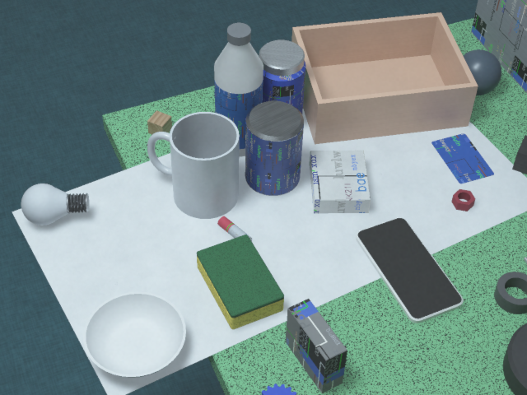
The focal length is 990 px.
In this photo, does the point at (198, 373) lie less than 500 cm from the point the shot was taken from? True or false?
true
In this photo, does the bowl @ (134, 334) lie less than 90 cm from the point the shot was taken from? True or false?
false
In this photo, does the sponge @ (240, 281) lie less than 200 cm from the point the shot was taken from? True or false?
true
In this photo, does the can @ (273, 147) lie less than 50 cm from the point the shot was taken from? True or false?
false
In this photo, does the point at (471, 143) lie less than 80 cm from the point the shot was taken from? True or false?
false
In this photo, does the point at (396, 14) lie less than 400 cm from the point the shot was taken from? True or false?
true
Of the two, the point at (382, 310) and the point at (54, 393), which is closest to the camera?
the point at (382, 310)
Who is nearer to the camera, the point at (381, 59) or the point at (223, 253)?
the point at (223, 253)
